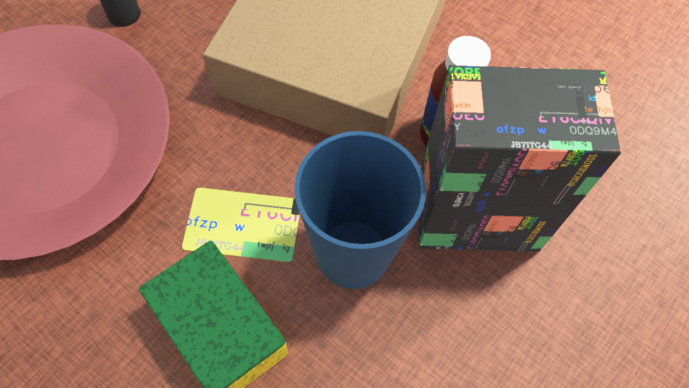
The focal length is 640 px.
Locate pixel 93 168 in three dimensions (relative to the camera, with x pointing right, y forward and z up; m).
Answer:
(-0.204, 0.519, 0.021)

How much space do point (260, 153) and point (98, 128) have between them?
13.8 centimetres

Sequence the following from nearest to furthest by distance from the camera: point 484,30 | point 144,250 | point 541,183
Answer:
point 541,183 → point 144,250 → point 484,30

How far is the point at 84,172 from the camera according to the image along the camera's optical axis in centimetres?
51.7

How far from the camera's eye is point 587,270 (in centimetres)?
49.5

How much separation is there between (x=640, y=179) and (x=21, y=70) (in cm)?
53.4

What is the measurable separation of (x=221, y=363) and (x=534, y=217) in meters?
0.233

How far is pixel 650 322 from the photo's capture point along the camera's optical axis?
0.479m

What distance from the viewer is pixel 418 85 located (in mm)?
568

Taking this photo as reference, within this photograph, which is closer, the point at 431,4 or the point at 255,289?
the point at 255,289

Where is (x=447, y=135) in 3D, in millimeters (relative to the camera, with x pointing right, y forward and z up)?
(62, 384, 35)

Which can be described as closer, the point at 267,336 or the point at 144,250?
the point at 267,336

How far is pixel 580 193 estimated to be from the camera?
409 millimetres

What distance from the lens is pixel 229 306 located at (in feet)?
1.426

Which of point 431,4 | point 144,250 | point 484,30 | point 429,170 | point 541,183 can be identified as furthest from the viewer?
point 484,30

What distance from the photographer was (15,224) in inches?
19.33

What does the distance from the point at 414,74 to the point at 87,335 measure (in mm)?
337

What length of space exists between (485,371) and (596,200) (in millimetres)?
173

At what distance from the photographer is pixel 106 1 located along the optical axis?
0.561m

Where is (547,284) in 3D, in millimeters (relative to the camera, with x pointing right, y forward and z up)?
(155, 489, -69)

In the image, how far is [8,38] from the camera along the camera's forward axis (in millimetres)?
551

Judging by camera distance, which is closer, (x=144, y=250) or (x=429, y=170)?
(x=429, y=170)

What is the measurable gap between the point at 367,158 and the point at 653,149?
0.895 ft
